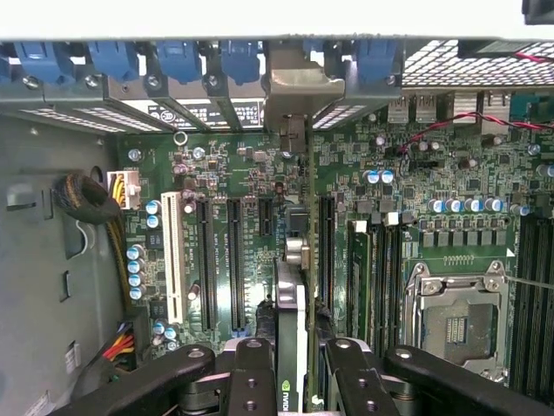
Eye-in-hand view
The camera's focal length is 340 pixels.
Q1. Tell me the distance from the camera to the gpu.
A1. Around 13.3 cm

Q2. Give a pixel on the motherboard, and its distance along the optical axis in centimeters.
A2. [415, 173], 23.4 cm

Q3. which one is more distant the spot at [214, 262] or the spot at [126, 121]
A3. The spot at [214, 262]

